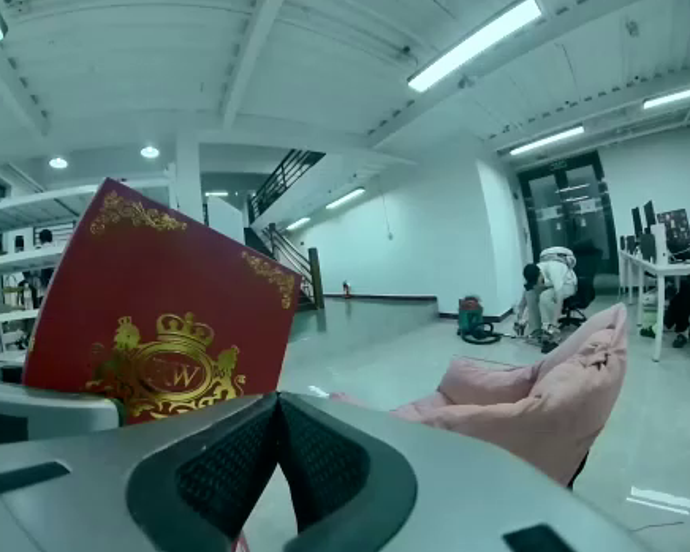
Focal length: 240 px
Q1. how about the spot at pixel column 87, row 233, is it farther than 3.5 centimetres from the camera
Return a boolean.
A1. True

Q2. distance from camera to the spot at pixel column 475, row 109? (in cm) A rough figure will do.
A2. ~271 centimetres.

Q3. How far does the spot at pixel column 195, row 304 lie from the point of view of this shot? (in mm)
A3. ~135 millimetres.

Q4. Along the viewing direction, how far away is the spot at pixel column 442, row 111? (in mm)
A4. ~2715 millimetres.

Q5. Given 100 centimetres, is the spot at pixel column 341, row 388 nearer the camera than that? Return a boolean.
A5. False

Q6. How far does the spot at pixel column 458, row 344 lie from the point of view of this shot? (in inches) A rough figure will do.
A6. ~107 inches.

